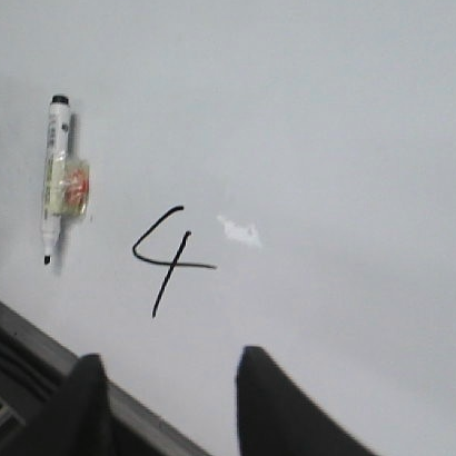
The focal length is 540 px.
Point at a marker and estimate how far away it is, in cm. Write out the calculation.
Position in the image: (60, 115)
Endpoints: (48, 263), (61, 95)
Size in the image = √((61 − 48)² + (263 − 95)²) = 169 px
True size ≈ 13.3 cm
Depth = focal length × true size ÷ size in the image = 540 × 13.3 ÷ 169 = 42.5 cm
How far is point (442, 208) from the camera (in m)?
0.274
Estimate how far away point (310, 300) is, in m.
0.314
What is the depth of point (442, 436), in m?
0.265
